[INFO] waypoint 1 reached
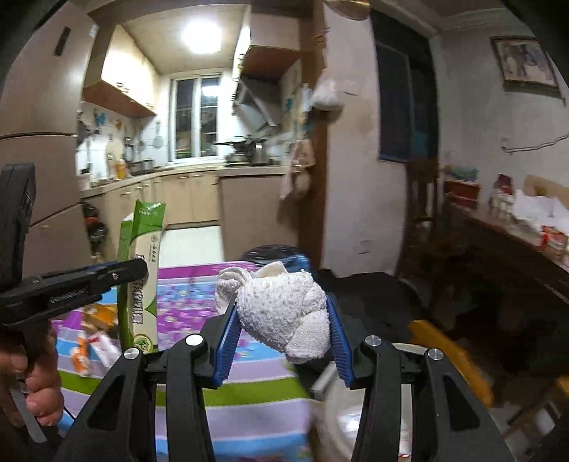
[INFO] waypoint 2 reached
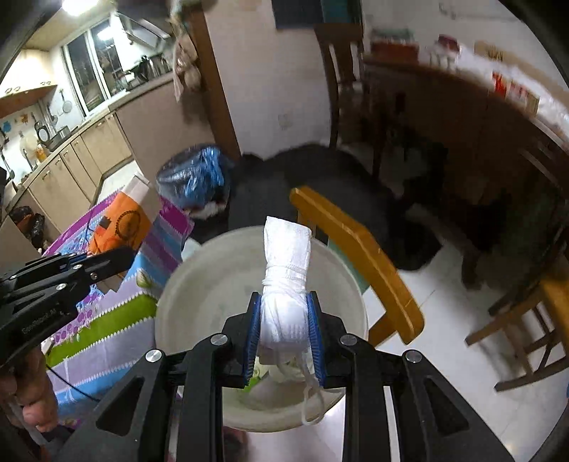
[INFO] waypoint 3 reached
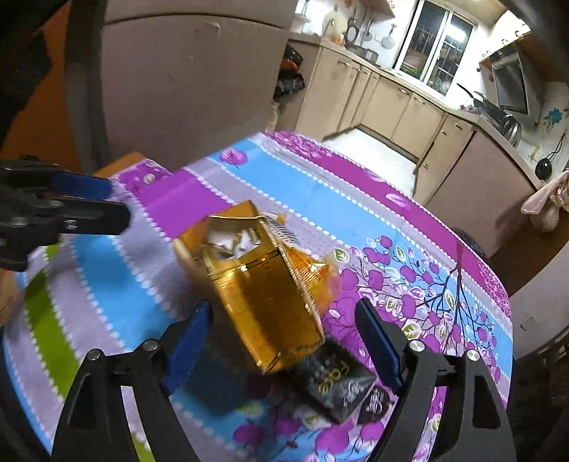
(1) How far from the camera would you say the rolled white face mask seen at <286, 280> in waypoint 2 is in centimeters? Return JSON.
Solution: {"result_cm": 12.2}
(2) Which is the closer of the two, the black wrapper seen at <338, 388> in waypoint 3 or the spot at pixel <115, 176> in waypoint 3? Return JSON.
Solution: {"result": "black wrapper seen at <338, 388> in waypoint 3"}
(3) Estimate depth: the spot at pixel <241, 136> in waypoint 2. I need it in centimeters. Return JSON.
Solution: {"result_cm": 108.0}
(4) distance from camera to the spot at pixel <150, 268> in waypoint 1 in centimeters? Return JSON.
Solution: {"result_cm": 17.3}
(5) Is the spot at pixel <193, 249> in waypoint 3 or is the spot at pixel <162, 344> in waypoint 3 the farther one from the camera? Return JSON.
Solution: {"result": "spot at pixel <193, 249> in waypoint 3"}
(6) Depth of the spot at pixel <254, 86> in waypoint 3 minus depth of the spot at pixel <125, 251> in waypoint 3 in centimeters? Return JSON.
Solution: {"result_cm": 40.4}
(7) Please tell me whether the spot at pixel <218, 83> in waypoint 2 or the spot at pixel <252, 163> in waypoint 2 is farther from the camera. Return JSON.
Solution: {"result": "spot at pixel <252, 163> in waypoint 2"}
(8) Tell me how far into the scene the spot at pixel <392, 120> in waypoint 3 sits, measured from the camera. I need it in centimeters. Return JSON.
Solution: {"result_cm": 189.7}
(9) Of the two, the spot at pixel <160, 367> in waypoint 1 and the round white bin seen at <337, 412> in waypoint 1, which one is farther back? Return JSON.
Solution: {"result": "round white bin seen at <337, 412> in waypoint 1"}
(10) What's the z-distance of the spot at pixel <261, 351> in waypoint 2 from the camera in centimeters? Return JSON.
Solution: {"result_cm": 10.6}
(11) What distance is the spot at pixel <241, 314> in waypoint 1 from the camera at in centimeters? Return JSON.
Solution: {"result_cm": 10.5}
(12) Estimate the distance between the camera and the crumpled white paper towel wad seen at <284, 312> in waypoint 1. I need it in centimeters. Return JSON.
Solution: {"result_cm": 10.3}
